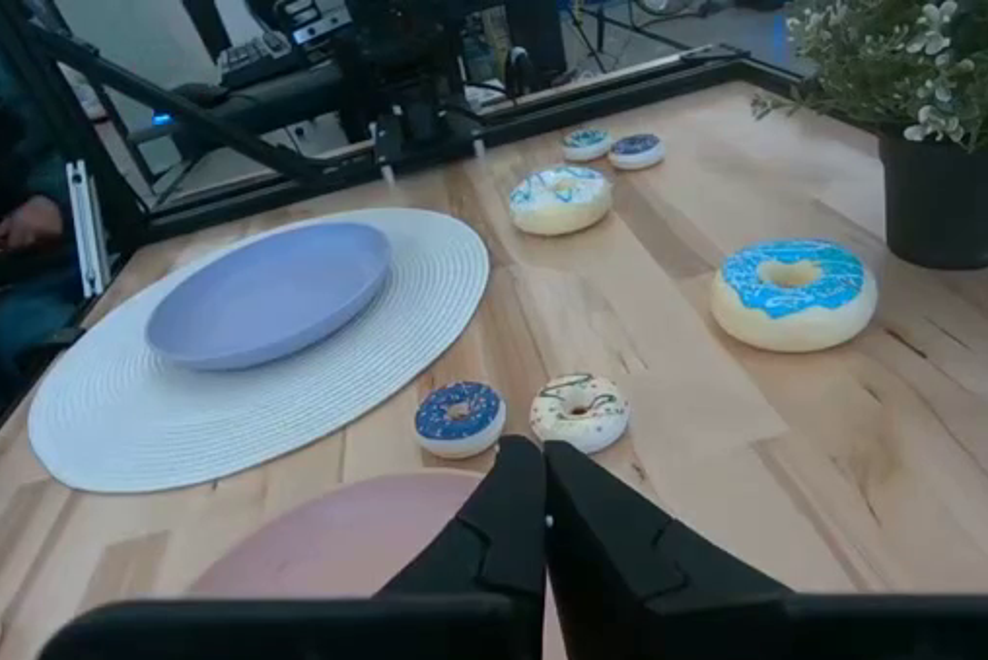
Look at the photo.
The off-center distance of the blue-iced donut @ x=459, y=421 from the gripper centerline is 0.8 inches left.
The gripper's remaining advance to be level with the blue-iced donut @ x=459, y=421 is 7.7 inches.
